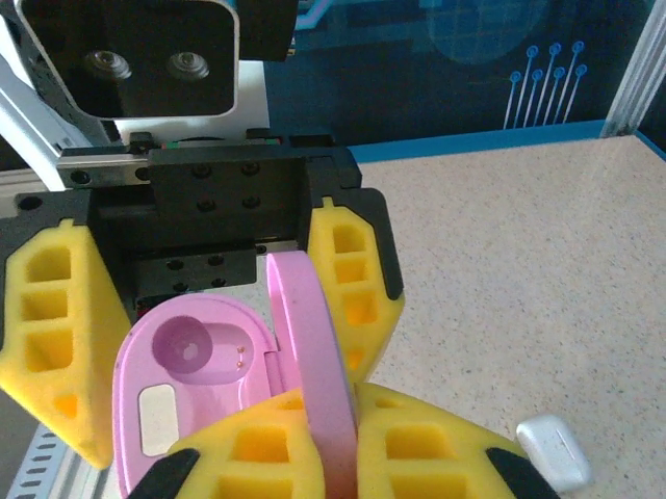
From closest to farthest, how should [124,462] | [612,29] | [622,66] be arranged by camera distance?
[124,462]
[612,29]
[622,66]

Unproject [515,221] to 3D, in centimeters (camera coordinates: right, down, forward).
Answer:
(25.2, -4.4, 56.5)

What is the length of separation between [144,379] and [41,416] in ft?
0.090

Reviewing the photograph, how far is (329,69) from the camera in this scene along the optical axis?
0.657 meters

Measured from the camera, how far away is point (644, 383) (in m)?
0.393

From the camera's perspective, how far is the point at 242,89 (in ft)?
0.450

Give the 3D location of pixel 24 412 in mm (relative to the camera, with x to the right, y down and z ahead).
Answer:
(-330, 169, 429)

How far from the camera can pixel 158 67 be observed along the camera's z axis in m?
0.097

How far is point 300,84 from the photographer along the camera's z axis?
2.204 feet

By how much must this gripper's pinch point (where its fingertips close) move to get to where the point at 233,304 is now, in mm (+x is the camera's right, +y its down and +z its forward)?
(-28, -21, 15)

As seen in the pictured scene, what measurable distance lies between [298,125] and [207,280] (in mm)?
603

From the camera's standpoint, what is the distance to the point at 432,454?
2.79 inches

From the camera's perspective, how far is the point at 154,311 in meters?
0.104

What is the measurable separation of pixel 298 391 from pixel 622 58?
842 millimetres

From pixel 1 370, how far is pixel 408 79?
2.266ft

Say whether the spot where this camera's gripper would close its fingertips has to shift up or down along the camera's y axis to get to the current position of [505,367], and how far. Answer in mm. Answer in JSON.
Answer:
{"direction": "down", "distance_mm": 83}

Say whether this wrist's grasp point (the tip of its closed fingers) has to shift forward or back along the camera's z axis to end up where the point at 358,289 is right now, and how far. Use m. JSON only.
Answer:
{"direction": "forward", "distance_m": 0.032}

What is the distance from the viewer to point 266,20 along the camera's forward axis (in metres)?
0.103

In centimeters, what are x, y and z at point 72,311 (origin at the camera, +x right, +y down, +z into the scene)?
(-7.0, 1.5, 10.7)

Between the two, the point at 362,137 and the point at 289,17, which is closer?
the point at 289,17

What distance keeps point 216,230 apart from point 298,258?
79 millimetres

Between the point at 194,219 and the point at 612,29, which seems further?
the point at 612,29

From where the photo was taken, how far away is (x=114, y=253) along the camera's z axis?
0.458ft

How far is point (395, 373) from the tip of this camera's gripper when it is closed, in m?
0.347

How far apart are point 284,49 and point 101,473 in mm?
422

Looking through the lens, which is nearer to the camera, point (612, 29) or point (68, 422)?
point (68, 422)

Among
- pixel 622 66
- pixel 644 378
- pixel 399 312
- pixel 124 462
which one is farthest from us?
pixel 622 66
